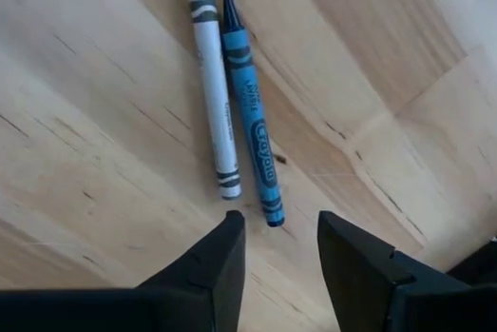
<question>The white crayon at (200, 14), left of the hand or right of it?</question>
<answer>left</answer>
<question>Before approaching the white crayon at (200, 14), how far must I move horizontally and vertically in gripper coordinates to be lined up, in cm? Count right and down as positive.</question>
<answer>-2.9, -6.9</answer>
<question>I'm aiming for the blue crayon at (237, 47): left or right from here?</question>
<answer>left</answer>
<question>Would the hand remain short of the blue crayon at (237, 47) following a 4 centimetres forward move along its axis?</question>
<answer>No</answer>
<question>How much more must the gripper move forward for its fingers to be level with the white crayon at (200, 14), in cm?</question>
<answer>1.5</answer>
